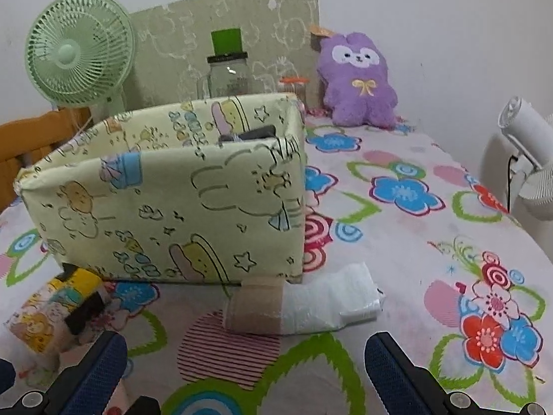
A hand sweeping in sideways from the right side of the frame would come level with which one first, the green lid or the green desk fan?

the green lid

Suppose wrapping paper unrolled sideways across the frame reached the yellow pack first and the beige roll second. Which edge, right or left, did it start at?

left

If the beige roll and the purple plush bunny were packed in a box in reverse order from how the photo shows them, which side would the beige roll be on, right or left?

right

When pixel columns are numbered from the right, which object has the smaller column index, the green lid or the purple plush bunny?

the purple plush bunny

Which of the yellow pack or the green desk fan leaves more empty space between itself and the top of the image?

the yellow pack

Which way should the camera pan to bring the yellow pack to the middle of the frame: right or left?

left

